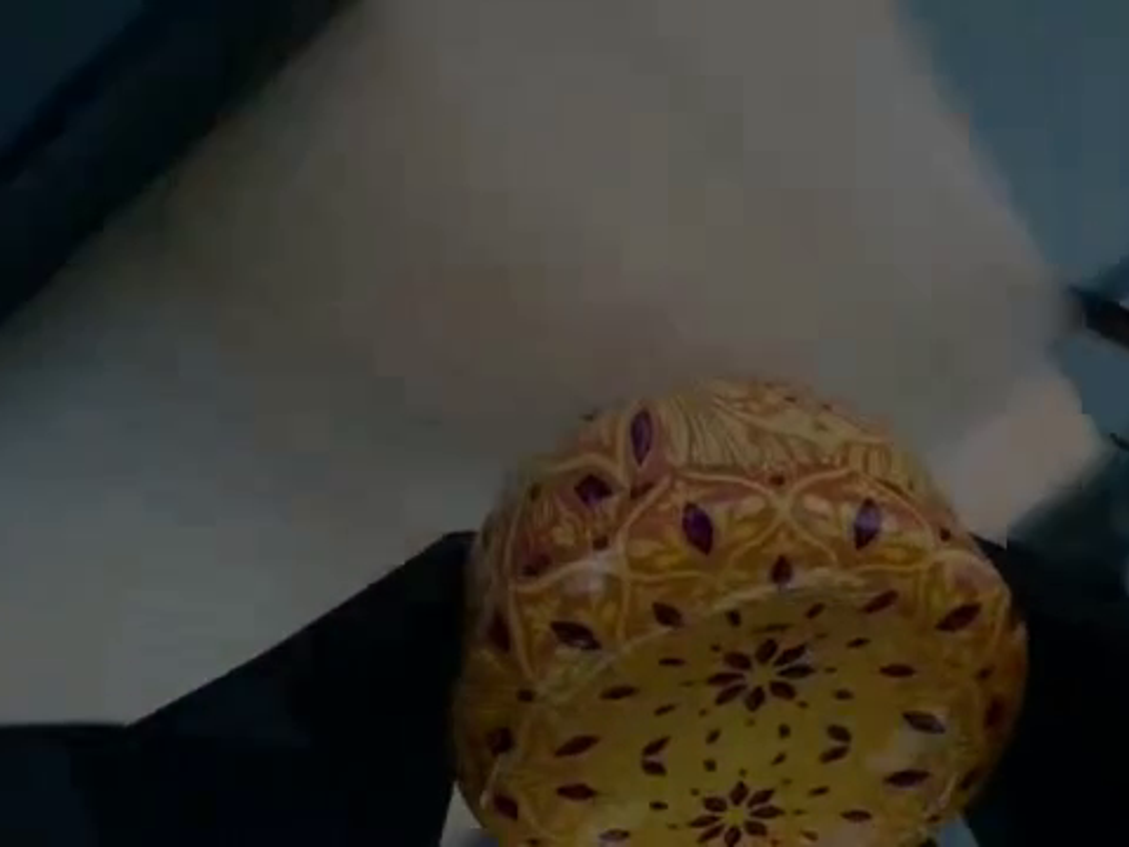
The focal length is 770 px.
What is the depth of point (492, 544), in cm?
7.9
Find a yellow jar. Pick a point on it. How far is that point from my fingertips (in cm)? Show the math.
Where the fingertips would meet: pixel (709, 554), depth ≈ 10.9 cm
Yellow jar: pixel (737, 624), depth ≈ 7.0 cm
Forward = object depth - fingertip depth = 7.0 - 10.9 = -3.9 cm
Right of the fingertips ≈ -0.1 cm
Down from the fingertips ≈ 0.0 cm
Straight-line distance = √(forward² + right² + down²) = √((-3.9)² + (-0.1)² + 0.0²) = 3.9 cm
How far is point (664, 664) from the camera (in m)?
0.07
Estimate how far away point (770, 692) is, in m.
0.08
